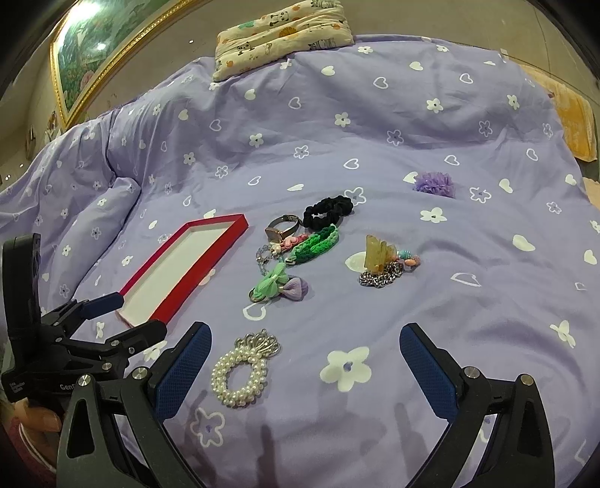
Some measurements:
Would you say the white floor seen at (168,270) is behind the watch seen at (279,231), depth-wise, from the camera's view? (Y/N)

Y

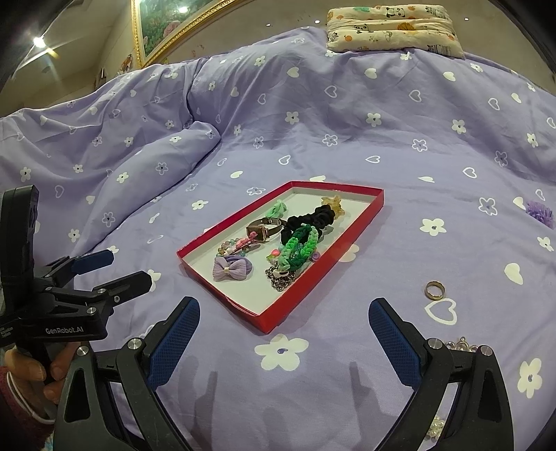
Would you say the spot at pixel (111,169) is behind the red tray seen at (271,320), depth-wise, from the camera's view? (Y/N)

Y

